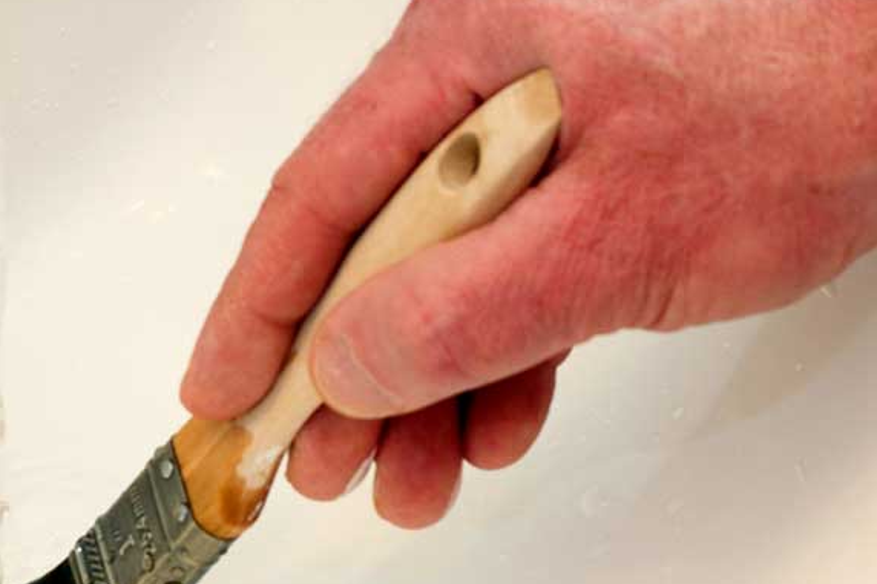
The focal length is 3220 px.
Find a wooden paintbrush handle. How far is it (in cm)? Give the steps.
Location: (388, 239)
Opposite edges: (195, 515), (549, 75)
Apparent size = √((549 − 195)² + (515 − 75)²) = 565 px
Actual size ≈ 10.6 cm
Distance = focal length × actual size ÷ apparent size = 3220 × 10.6 ÷ 565 = 60.4 cm
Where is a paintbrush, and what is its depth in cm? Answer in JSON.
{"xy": [184, 491], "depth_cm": 64.7}
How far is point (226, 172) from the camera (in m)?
0.77
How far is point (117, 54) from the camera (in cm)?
76.7
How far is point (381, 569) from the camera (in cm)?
68.2
